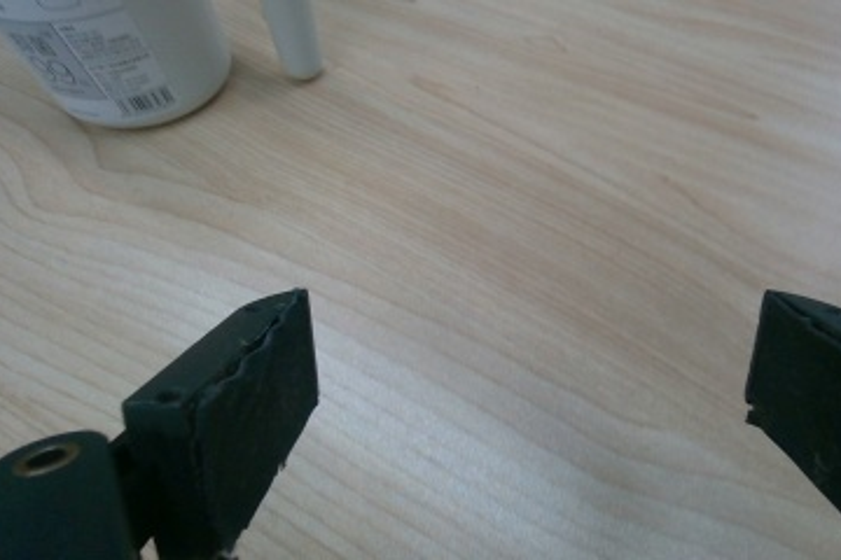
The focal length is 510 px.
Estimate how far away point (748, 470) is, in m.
0.142
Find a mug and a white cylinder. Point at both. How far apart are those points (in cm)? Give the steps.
Mug: pixel (117, 54), depth ≈ 17.3 cm
White cylinder: pixel (290, 38), depth ≈ 20.3 cm
Difference across the image ≈ 5.2 cm
Depth difference = 20.3 - 17.3 = 3.0 cm
Distance = √(difference across the image² + depth difference²) = √(5.2² + 3.0²) = 6.0 cm
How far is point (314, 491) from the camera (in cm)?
13.4
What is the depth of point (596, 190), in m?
0.195
